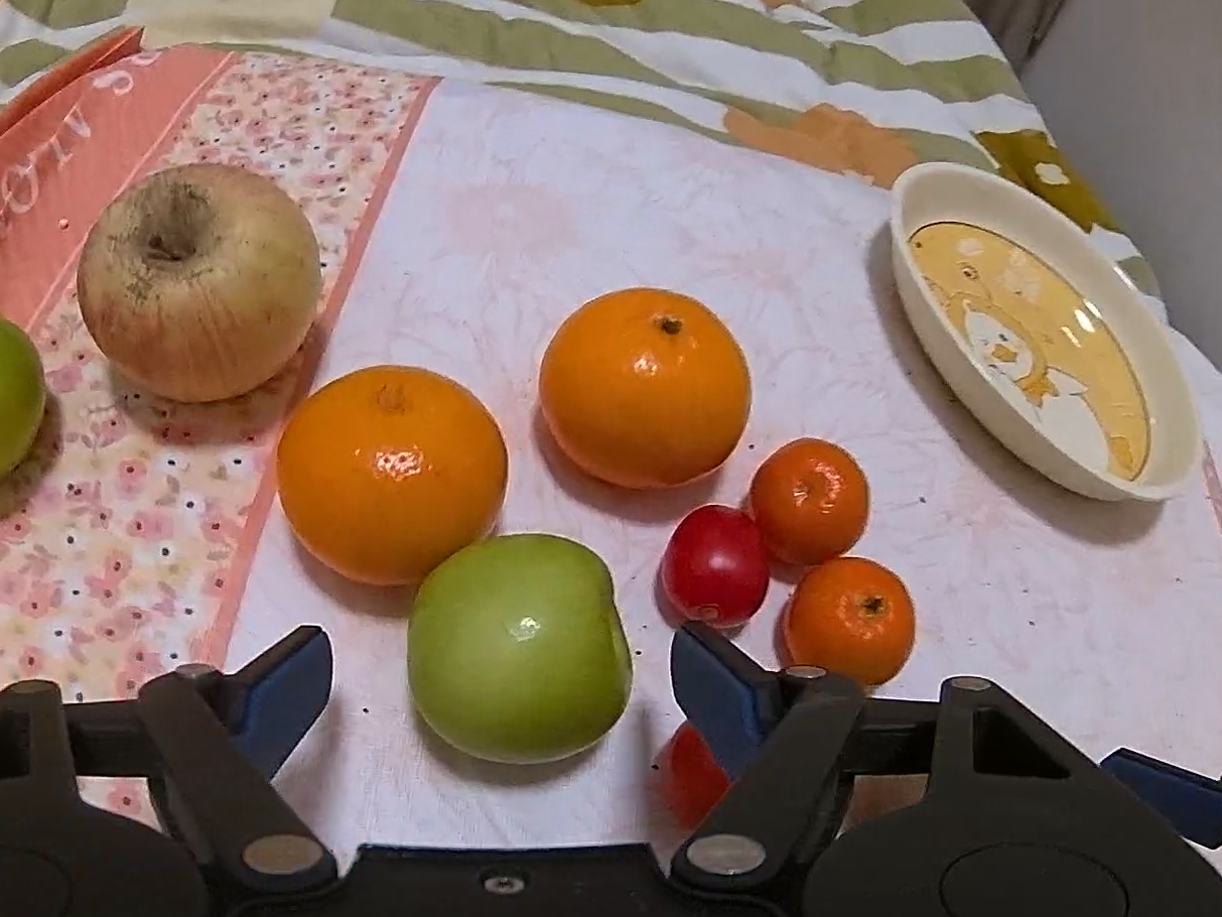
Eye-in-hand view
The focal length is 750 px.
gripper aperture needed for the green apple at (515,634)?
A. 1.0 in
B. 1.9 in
B
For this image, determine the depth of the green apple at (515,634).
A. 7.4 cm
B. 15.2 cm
B
